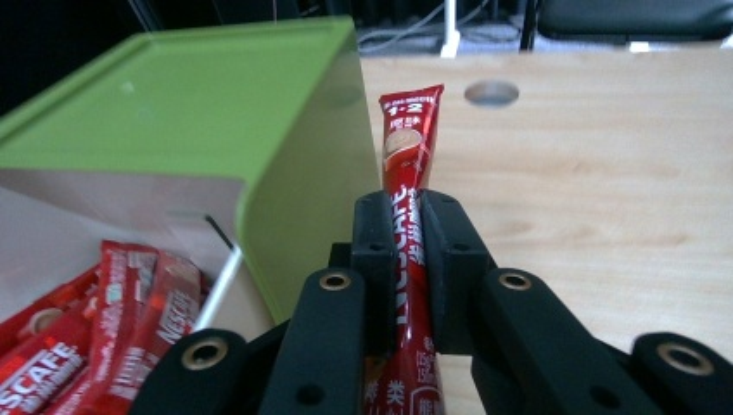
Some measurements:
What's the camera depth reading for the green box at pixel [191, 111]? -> 14.9 centimetres
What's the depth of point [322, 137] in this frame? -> 15.3 centimetres
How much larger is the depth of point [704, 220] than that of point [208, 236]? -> 4.2 centimetres
